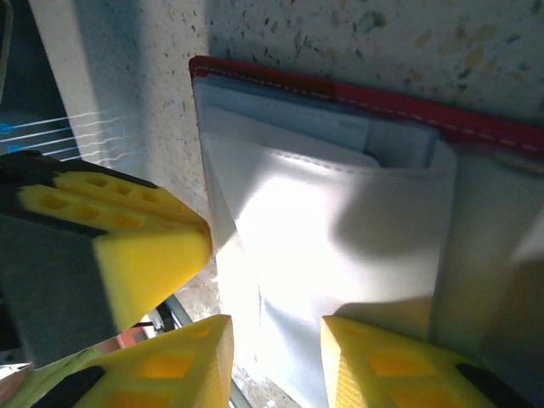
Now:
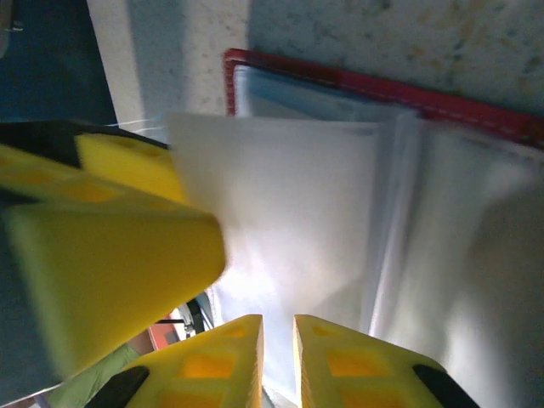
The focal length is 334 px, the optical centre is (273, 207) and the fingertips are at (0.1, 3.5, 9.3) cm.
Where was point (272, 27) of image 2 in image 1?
[245, 32]
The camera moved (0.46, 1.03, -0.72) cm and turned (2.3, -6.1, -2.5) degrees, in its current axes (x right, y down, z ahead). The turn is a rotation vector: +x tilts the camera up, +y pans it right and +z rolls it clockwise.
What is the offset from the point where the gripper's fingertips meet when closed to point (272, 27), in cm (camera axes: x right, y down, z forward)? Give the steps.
Same point in image 1: (245, 32)
Lens distortion: small
With the camera's turn undone = (245, 32) rotated by (-2.3, 6.1, 2.5) degrees = (288, 49)
Shift in y = 49 - 27 = 22 px
Pixels from centre = 49 - 207 = -158 px
Depth = (focal length * move down - pixels from centre * move ahead) / shift = (334 * 1.03 - (-158) * (-0.72)) / 22 = (344.02 - 113.76) / 22 = 230.26 / 22 = 10.5 cm
Right of the camera = (x - centre x) * depth / focal length = (272 - 273) * 10.5 / 334 = 0.0 cm
Down from the camera = (y - centre y) * depth / focal length = (27 - 207) * 10.5 / 334 = -5.7 cm
From the fingertips = (right, down, depth) - fingertips = (0.0, -5.7, 10.5) - (0.1, 3.5, 9.3) = (-0.1, -9.2, 1.2) cm
Is that point where the fingertips would close? no
